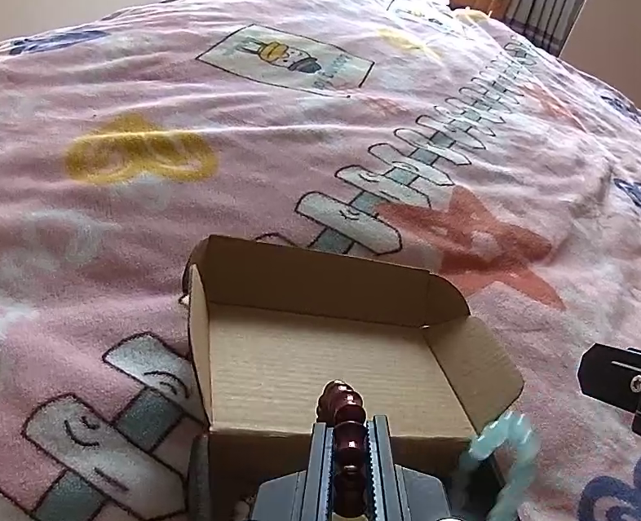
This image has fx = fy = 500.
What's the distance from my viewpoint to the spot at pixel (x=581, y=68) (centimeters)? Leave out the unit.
166.7
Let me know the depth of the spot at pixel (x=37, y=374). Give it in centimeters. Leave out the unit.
22.2
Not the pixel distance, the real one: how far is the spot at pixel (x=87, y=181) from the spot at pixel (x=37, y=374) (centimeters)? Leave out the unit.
16.8
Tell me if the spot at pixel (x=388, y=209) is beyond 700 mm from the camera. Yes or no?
no
